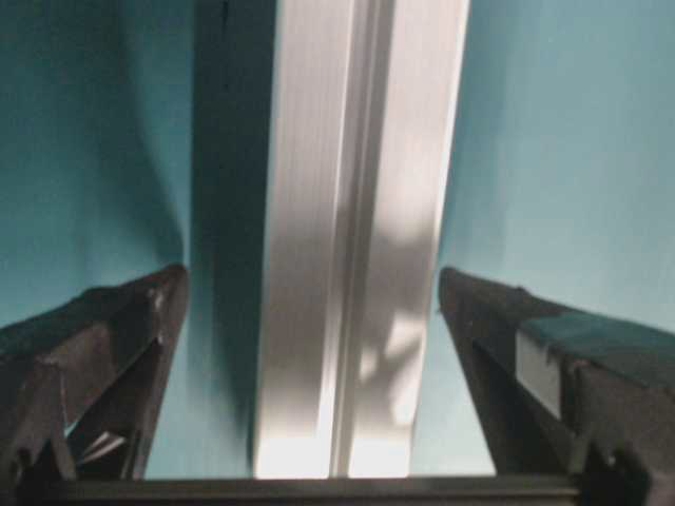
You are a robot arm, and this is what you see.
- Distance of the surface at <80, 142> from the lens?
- ~14.7 cm
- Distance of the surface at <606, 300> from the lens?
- ~16.1 cm
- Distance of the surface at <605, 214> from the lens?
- ~15.5 cm
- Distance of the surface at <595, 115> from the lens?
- ~14.9 cm
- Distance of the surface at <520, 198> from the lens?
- ~15.3 cm
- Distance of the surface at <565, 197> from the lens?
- ~15.4 cm
